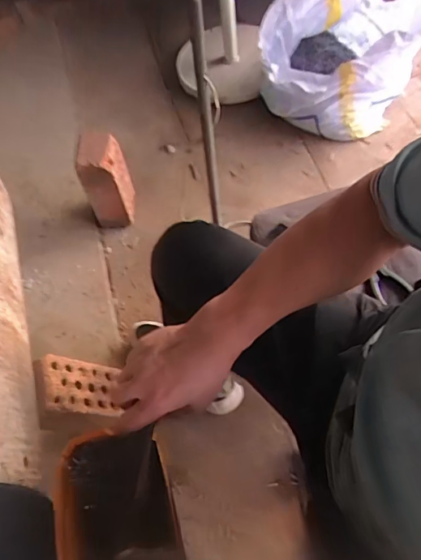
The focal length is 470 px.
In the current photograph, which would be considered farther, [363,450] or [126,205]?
[126,205]

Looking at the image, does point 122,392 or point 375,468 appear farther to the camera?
point 122,392

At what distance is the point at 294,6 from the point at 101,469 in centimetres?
118.2

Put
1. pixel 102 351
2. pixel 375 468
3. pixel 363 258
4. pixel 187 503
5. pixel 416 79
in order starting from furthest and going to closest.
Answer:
1. pixel 416 79
2. pixel 102 351
3. pixel 187 503
4. pixel 363 258
5. pixel 375 468

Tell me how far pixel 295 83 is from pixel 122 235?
0.582 m

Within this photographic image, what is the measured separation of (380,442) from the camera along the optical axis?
39.5 centimetres

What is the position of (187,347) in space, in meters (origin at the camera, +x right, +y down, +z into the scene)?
(-0.022, 0.066, 0.455)

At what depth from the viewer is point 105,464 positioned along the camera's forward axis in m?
0.543

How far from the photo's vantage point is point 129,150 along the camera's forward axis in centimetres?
139.4

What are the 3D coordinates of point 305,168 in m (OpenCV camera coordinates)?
(0.239, -0.279, 1.226)

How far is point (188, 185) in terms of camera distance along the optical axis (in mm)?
1204

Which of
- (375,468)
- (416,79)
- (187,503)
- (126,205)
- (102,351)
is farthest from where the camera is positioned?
(416,79)

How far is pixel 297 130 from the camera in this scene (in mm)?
1288

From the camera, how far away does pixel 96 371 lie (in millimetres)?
864

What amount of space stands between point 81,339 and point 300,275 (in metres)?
0.710

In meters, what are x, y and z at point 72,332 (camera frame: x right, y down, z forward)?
(-0.312, 0.120, 1.054)

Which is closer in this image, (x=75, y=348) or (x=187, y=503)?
(x=187, y=503)

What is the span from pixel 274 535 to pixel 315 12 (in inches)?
48.72

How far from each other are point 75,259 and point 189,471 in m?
0.569

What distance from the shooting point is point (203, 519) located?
2.716 ft

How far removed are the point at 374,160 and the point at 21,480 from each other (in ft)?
3.584

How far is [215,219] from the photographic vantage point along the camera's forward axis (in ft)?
3.772

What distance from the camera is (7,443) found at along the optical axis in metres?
0.521
